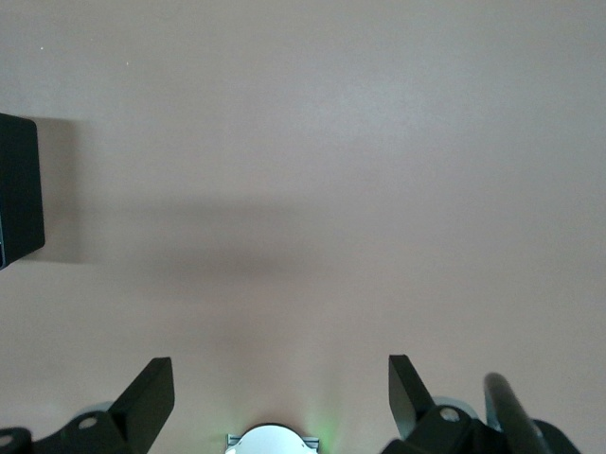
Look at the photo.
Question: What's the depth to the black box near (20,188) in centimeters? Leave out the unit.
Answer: 57.5

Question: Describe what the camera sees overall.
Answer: The view is mostly a plain, light grey-beige surface with soft shadows on it. Dark gripper fingers reach in from the bottom corners, with a white rounded part and a faint green glow between them. A dark, box-like object is partly visible at the left edge.

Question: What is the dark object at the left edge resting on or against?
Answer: The plain light grey-beige surface

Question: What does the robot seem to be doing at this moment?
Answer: Unclear; the gripper is open and holding nothing

